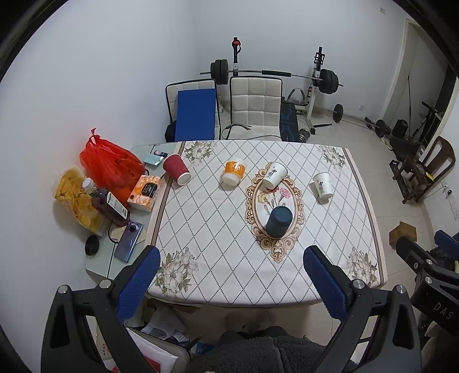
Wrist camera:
Prompt: With respect to the dark blue cup near x=279, y=222, is the phone on the right or the left as seen in the photo? Answer in JSON.
Response: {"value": "left"}

Prompt: is the red cup near x=176, y=169 less than 4 centimetres across
Answer in JSON.
Response: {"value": false}

Prompt: In the photo, is the dark blue cup near x=279, y=222 right or left of the bottle? Answer in JSON.
Response: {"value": "right"}

